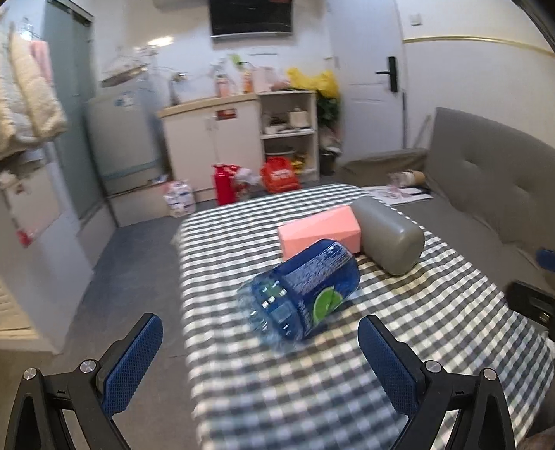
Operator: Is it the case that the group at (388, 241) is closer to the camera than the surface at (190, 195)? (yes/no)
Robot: Yes.
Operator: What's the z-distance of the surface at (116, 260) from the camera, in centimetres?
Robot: 123.8
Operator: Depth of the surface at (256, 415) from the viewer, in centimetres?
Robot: 14.2
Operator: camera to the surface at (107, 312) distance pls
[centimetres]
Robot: 86.6
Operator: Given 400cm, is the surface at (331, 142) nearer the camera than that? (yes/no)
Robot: Yes.
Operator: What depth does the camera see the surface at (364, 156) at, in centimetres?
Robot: 103.9
